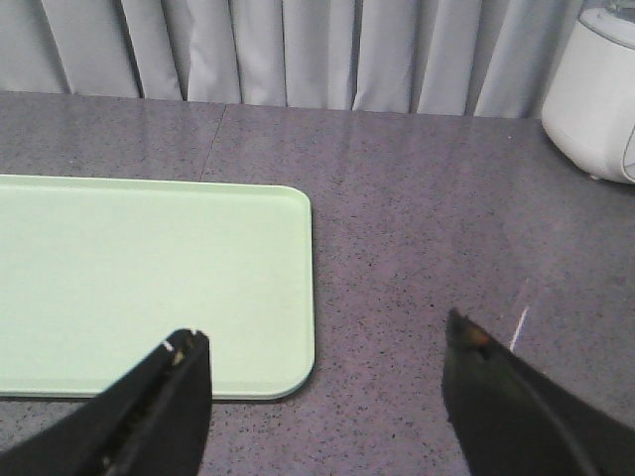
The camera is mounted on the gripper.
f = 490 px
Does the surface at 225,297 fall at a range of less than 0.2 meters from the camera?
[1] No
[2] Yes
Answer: [1] No
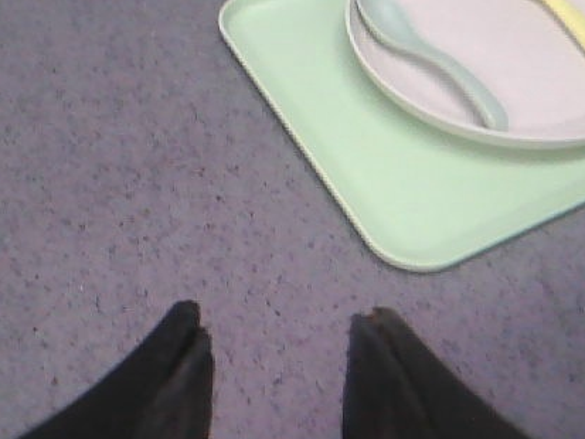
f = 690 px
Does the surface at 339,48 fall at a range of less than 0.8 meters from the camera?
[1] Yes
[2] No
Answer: [1] Yes
